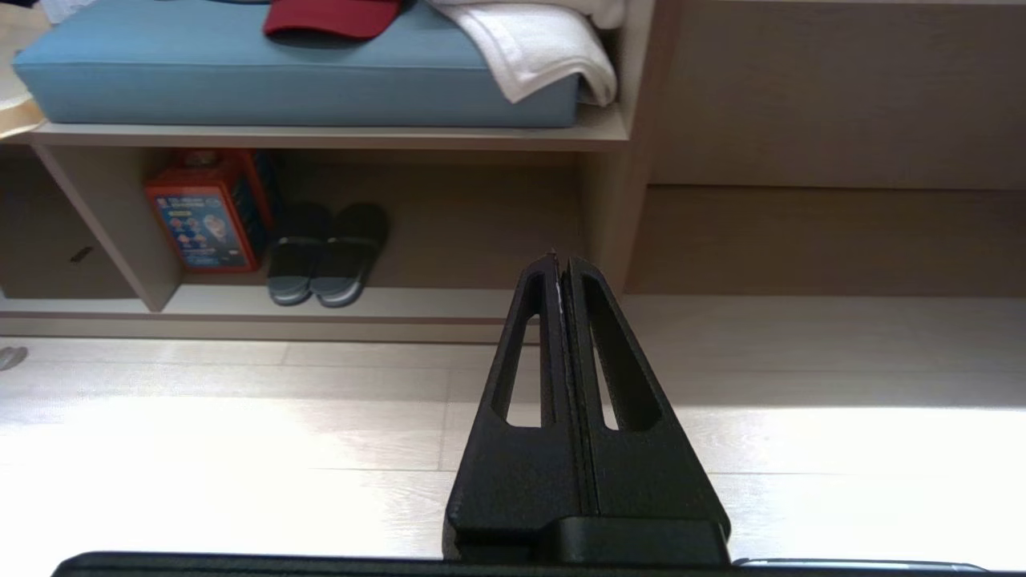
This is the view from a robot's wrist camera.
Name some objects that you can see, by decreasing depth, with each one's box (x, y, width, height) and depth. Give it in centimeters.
black slipper: [310, 204, 79, 104], 103.6 cm
black slipper: [267, 203, 63, 103], 102.0 cm
blue cushion: [14, 0, 564, 127], 64.1 cm
white towel: [432, 0, 185, 106], 63.8 cm

